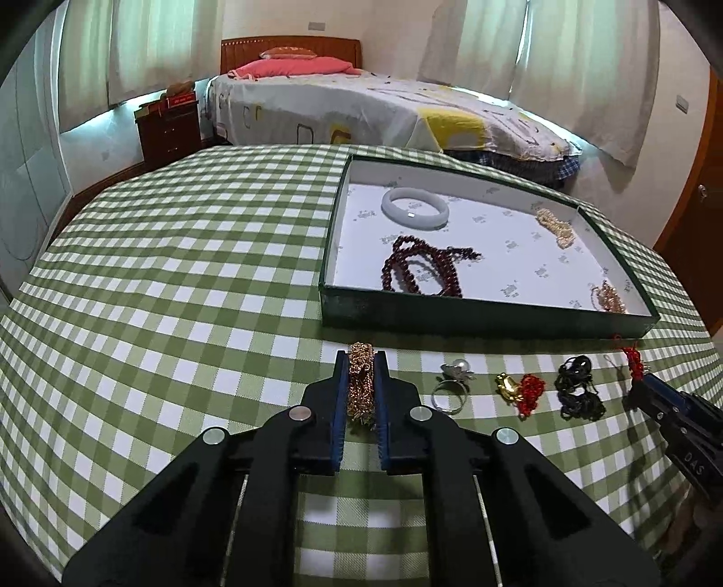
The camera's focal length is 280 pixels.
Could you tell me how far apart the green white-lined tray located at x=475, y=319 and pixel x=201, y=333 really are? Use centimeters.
roughly 16.9 cm
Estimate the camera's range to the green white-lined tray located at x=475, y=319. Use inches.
It's about 6.1 in away.
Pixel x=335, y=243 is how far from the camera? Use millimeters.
It's 200 mm away.
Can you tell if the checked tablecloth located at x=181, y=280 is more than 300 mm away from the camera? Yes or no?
no
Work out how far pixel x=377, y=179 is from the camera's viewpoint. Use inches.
Depth: 11.9 in.
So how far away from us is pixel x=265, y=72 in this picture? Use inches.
I'd estimate 53.4 in.
